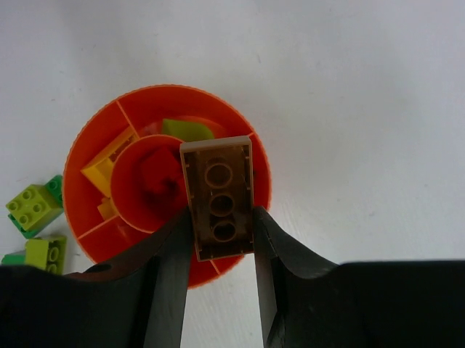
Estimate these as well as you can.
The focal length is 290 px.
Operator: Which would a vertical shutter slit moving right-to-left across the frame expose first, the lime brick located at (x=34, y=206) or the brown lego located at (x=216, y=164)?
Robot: the brown lego
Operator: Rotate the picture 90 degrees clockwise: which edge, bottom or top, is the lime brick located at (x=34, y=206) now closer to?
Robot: top
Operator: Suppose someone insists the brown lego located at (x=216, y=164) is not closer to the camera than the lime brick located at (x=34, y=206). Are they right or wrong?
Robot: wrong
